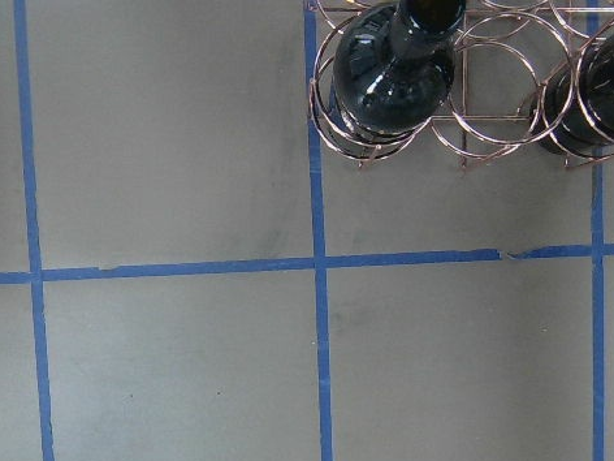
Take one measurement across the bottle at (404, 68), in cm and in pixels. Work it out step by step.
True size ≈ 6.8 cm
Edges: (335, 57), (453, 77)
Apparent size = √((453 - 335)² + (77 - 57)²) = 120 px
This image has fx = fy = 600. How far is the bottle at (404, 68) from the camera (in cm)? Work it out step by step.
Depth = focal length · true size / apparent size = 600 · 6.8 / 120 = 34.0 cm
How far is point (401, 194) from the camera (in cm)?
50.9
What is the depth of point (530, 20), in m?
0.493
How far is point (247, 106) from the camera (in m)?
0.504
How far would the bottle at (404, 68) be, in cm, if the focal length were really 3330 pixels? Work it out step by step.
Depth = focal length · true size / apparent size = 3330 · 6.8 / 120 = 188.7 cm
